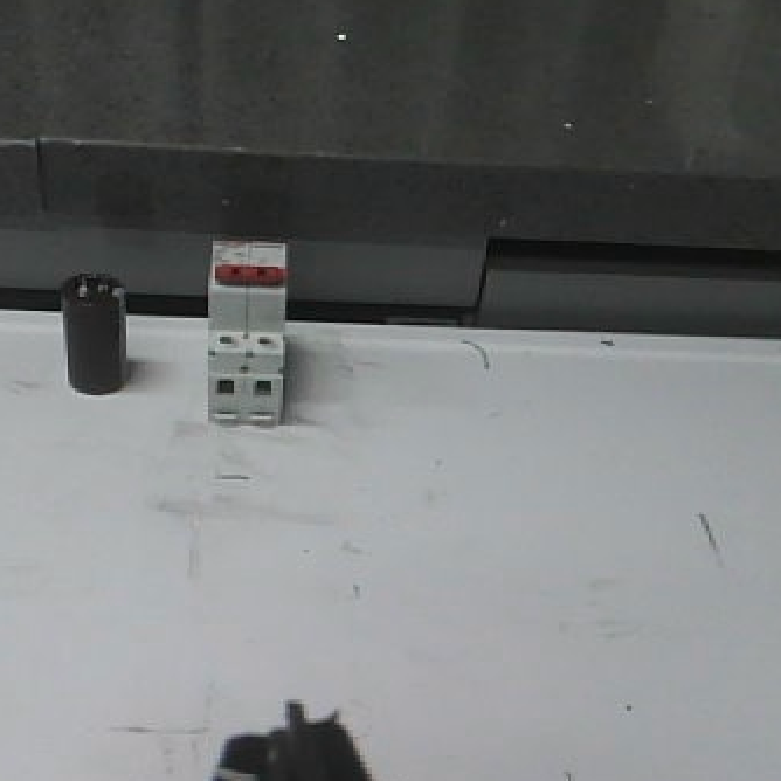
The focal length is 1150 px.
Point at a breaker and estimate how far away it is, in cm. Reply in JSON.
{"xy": [249, 272], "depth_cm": 51.6}
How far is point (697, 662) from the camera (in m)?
0.447
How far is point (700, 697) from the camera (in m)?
0.434
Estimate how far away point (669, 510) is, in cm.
51.6
